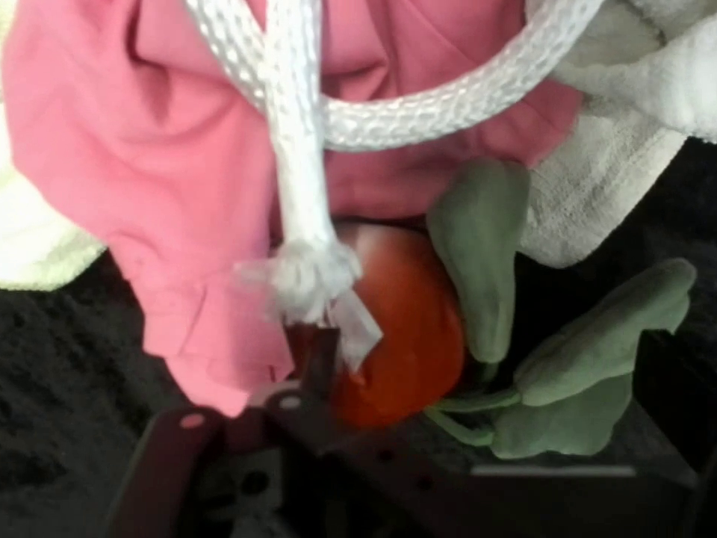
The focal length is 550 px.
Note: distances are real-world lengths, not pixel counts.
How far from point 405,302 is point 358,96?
6.4 centimetres

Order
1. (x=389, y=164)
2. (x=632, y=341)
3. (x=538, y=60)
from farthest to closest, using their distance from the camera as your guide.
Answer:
(x=632, y=341) > (x=389, y=164) > (x=538, y=60)

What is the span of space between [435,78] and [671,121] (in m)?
0.08

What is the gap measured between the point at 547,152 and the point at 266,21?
0.394 ft

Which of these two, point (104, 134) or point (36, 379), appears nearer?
point (104, 134)

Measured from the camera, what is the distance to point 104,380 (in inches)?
10.87

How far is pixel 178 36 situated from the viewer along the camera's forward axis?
0.465 ft

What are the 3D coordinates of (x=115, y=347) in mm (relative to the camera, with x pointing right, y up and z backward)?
(-117, -38, -271)

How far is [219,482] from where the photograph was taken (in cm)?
10.6

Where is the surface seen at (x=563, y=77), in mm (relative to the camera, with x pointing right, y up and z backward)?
(65, 60, -170)

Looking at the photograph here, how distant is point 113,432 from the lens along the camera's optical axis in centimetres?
28.4

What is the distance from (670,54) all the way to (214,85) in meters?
0.13

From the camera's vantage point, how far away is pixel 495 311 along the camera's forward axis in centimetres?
18.0

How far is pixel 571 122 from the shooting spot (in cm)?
19.7

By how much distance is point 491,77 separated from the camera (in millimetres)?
147

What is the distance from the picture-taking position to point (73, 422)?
0.930 ft

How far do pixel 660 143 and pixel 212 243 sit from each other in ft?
0.60

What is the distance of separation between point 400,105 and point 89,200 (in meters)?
0.09

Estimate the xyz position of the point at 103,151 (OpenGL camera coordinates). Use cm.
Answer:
(-7.3, 3.4, -16.2)

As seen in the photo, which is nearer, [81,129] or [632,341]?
[81,129]

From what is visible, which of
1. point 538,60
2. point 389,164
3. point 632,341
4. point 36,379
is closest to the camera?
point 538,60

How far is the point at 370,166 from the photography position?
176 millimetres
